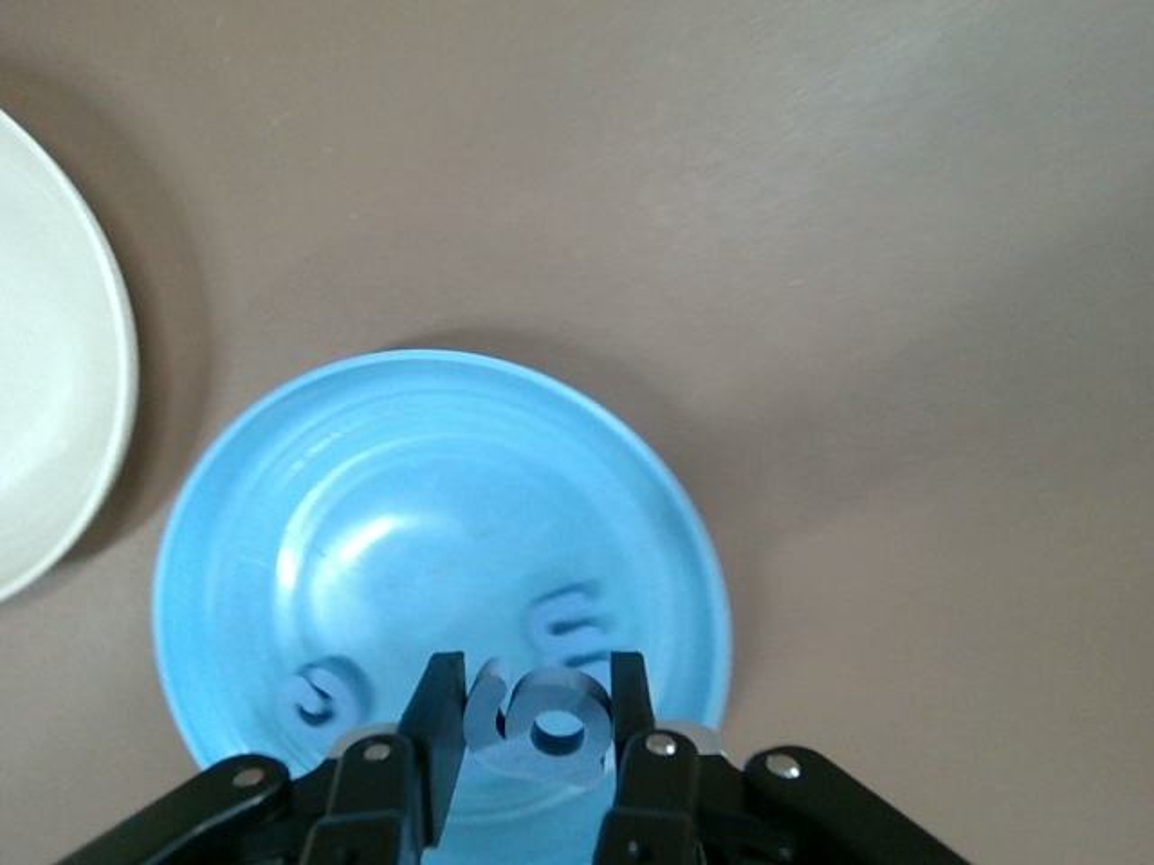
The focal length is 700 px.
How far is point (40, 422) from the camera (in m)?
0.260
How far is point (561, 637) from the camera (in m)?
0.252
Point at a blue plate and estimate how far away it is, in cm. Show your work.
Location: (406, 505)
Endpoints: (156, 585), (700, 521)
Size in the image = √((700 − 156)² + (585 − 521)²) = 548 px
Real size ≈ 19.2 cm
Distance from the camera = focal length × real size ÷ size in the image = 700 × 19.2 ÷ 548 = 24.5 cm
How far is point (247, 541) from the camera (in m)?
0.257
